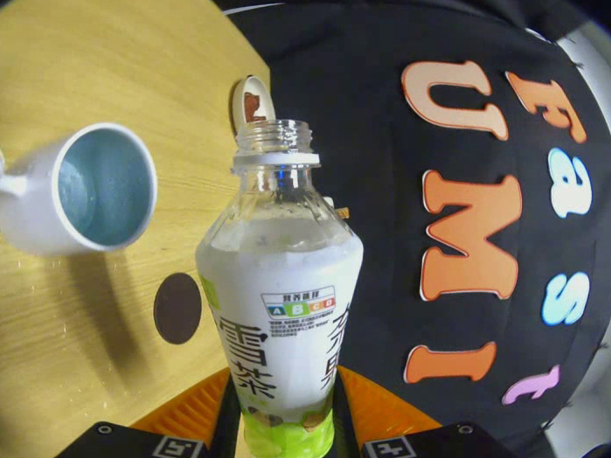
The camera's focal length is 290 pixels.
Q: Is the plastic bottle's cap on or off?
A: Off
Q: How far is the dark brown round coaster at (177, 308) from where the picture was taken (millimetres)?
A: About 345 mm
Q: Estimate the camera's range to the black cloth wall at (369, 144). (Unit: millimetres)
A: About 721 mm
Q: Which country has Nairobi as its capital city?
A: Nairobi is the capital of Kenya.
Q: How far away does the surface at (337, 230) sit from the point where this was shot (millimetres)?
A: About 91 mm
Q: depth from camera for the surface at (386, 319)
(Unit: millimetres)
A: About 688 mm
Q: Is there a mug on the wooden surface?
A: Yes, there is a white mug on the wooden surface.
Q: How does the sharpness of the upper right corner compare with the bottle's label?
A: The upper right corner is blurry, while the bottle's label is fairly sharp.
